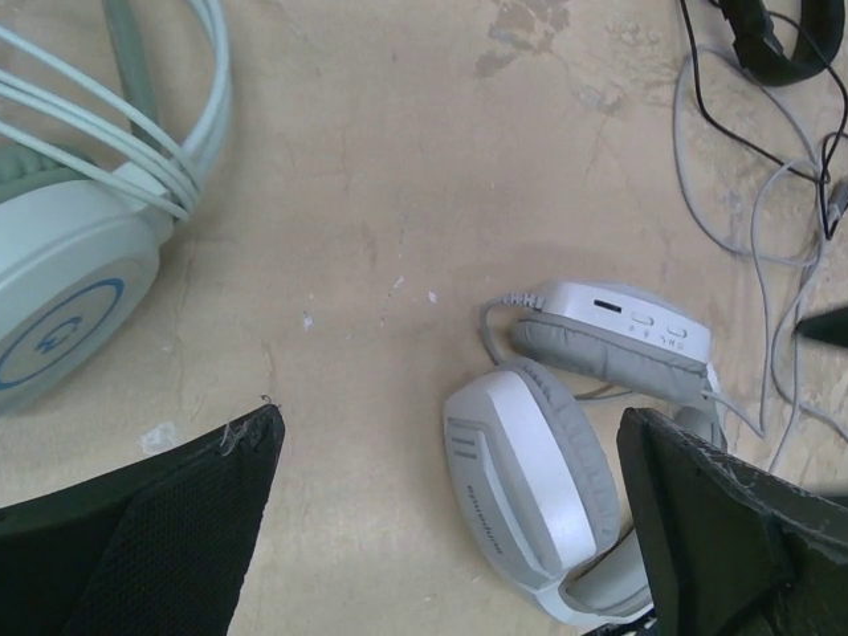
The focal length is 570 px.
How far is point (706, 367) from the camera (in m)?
0.301
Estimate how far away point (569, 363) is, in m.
0.290
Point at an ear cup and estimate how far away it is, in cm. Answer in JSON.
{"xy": [567, 420], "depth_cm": 26.4}
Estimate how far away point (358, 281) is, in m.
0.305
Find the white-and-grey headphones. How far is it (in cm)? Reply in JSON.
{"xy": [602, 330], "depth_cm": 28.2}
